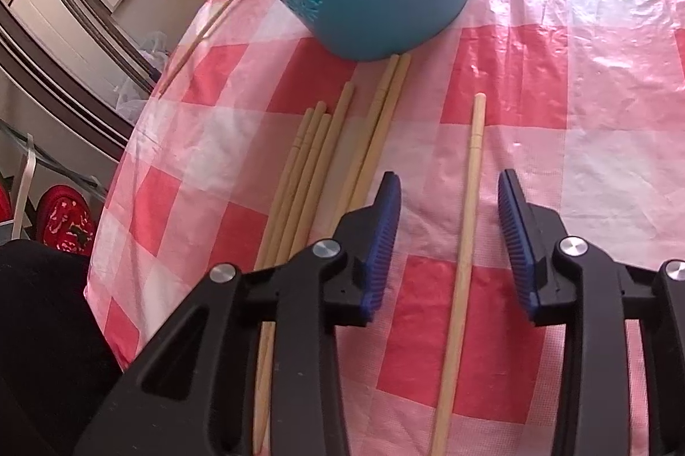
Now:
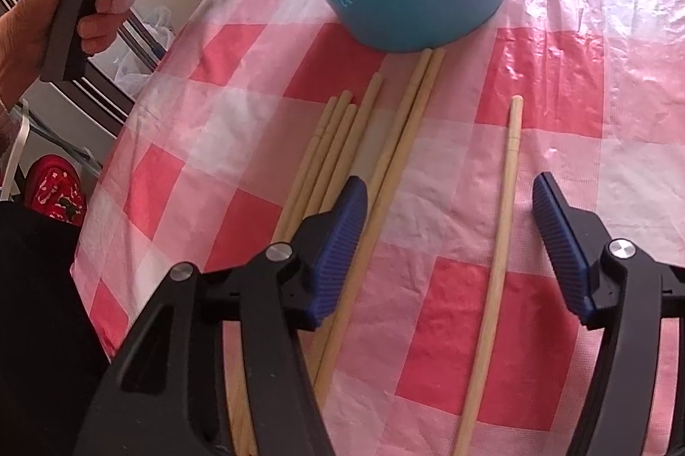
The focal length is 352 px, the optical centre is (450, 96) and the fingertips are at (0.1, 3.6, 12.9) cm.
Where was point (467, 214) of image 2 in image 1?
[434, 212]
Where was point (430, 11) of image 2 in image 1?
[391, 18]
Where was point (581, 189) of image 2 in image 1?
[545, 182]
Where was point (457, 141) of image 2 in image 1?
[424, 141]
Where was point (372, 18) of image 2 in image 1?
[337, 30]
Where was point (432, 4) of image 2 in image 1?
[392, 12]
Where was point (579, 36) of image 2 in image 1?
[542, 28]
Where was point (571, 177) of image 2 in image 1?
[535, 170]
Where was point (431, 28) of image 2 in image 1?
[393, 35]
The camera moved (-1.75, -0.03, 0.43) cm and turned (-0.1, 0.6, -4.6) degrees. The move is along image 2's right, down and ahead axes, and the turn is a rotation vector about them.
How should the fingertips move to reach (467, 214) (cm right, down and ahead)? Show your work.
In image 1: (434, 212)
Lens distortion: small
Without the rotation = (434, 212) rotated by (0.1, -0.6, 4.6) degrees = (421, 210)
Disparity in x = 421 - 467 = -46 px
Pixels from centre = 421 - 450 = -29 px
Depth = (focal length · move right - pixels from centre · move ahead) / disparity = (352 · (-1.75) - (-29) · 0.43) / (-46) = (-616 - (-12.47)) / (-46) = -603.53 / (-46) = 13.1 cm
Right of the camera ≈ 0.7 cm
Down from the camera ≈ 4.6 cm
Offset = (right, down, depth) - fingertips = (0.7, 4.6, 13.1) - (0.1, 3.6, 12.9) = (0.6, 1.0, 0.2) cm
Is that point where the fingertips would close? yes
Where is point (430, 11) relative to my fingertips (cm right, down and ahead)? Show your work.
In image 1: (391, 18)
Lens distortion: small
Without the rotation = (391, 18) rotated by (0.1, -0.6, 4.6) degrees = (394, 13)
Disparity in x = 394 - 430 = -36 px
Pixels from centre = 394 - 450 = -56 px
Depth = (focal length · move right - pixels from centre · move ahead) / disparity = (352 · (-1.75) - (-56) · 0.43) / (-36) = (-616 - (-24.08)) / (-36) = -591.92 / (-36) = 16.4 cm
Right of the camera ≈ -1.0 cm
Down from the camera ≈ -4.1 cm
Offset = (right, down, depth) - fingertips = (-1.0, -4.1, 16.4) - (0.1, 3.6, 12.9) = (-1.1, -7.7, 3.5) cm
Is that point where the fingertips would close? no
